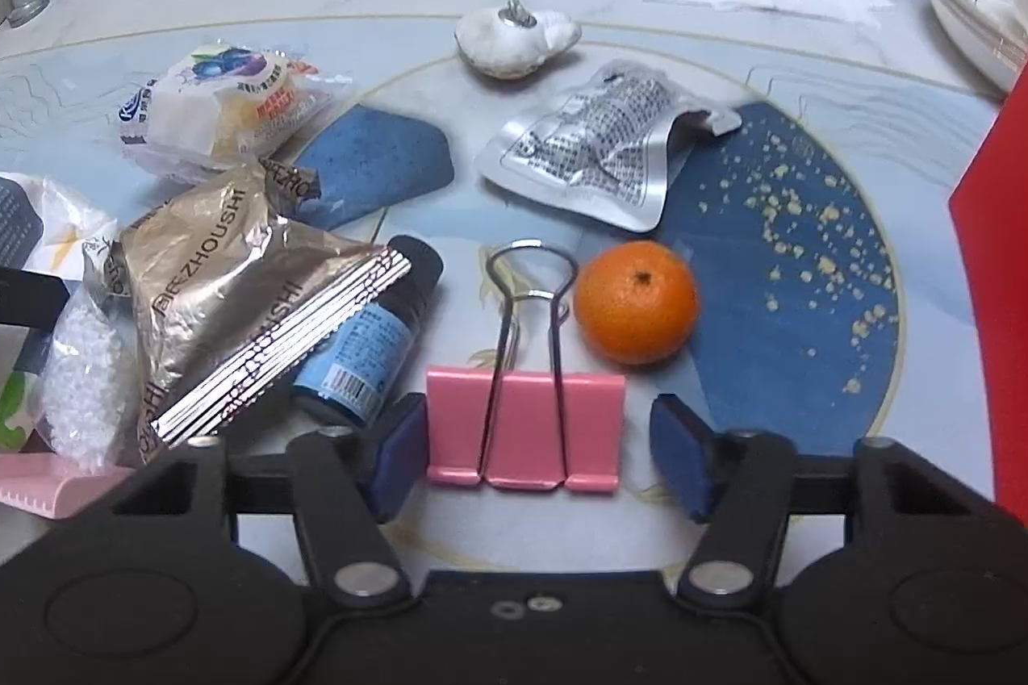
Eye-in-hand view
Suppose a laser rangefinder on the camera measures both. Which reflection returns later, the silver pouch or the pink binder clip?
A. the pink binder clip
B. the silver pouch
B.
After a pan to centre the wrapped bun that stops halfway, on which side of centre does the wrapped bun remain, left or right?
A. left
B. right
A.
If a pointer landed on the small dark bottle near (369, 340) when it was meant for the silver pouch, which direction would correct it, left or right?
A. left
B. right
B.
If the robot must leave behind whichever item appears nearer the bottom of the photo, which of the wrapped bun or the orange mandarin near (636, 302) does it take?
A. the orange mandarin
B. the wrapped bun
B.
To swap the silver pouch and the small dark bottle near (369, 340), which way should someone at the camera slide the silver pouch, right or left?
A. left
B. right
A.
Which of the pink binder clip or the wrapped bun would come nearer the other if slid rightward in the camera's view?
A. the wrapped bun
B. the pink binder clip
A.
